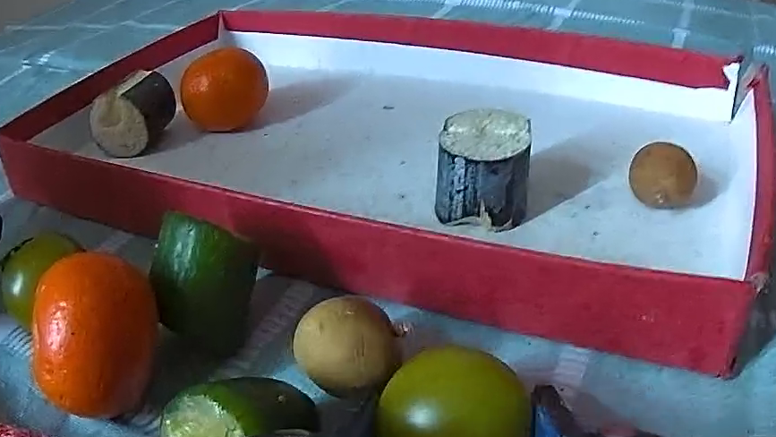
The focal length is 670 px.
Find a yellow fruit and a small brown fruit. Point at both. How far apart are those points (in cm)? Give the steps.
Yellow fruit: pixel (344, 344), depth ≈ 16.2 cm
Small brown fruit: pixel (663, 176), depth ≈ 24.0 cm
Gap in the image plane ≈ 11.6 cm
Depth gap = 24.0 - 16.2 = 7.8 cm
Total distance = √(gap in the image plane² + depth gap²) = √(11.6² + 7.8²) = 14.0 cm
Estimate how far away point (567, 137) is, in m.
0.303
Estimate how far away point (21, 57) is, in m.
0.456
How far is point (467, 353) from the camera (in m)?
0.132
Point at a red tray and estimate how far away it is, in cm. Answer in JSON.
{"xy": [370, 257], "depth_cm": 19.6}
